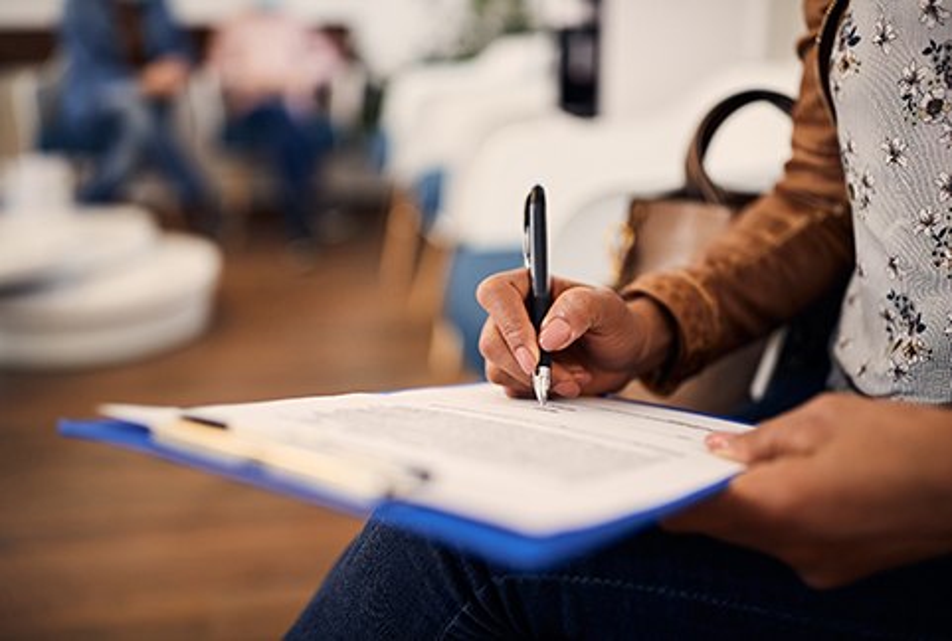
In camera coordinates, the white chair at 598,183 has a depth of 225.4 centimeters.
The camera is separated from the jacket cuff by 111.6 centimeters.
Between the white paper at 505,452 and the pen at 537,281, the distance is 21.9 centimeters.
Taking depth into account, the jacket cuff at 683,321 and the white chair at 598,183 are 115.7 centimeters apart.
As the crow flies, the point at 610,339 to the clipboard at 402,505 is 30.5 centimeters.
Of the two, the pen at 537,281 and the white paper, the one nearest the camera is the white paper.
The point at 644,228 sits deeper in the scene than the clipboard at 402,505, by 55.3 centimeters.
